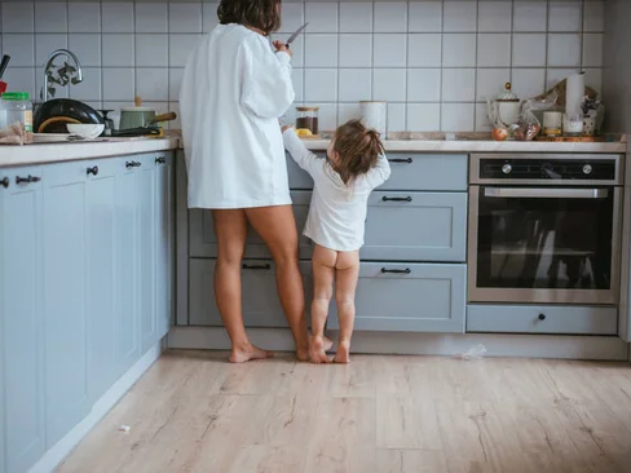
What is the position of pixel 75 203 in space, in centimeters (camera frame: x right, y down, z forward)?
(-63, -9, 266)

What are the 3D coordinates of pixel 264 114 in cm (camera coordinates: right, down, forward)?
(-19, -45, 377)

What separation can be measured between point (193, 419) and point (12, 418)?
1.02 metres

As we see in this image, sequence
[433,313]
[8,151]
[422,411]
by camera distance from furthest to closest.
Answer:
1. [433,313]
2. [422,411]
3. [8,151]

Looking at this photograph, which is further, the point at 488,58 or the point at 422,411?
the point at 488,58

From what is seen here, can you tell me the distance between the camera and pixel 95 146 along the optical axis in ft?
9.29

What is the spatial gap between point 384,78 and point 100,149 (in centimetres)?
197

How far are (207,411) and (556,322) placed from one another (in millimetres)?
1568

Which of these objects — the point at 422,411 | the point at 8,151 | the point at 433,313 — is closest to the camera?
the point at 8,151

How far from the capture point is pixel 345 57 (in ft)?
15.0

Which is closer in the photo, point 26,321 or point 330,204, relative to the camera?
point 26,321

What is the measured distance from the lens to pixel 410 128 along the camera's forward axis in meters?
4.58

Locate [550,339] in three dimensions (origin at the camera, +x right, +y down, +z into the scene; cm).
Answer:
(96, 42, 416)

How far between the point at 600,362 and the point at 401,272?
0.88 metres

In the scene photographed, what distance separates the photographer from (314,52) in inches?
180

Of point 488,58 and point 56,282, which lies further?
point 488,58

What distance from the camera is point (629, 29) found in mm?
4052

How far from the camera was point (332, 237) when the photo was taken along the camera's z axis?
392cm

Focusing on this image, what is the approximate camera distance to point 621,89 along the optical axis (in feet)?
13.7

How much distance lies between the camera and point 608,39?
4401mm

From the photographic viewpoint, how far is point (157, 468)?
2.74m

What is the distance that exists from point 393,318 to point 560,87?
1305mm

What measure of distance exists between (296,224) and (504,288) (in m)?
0.88
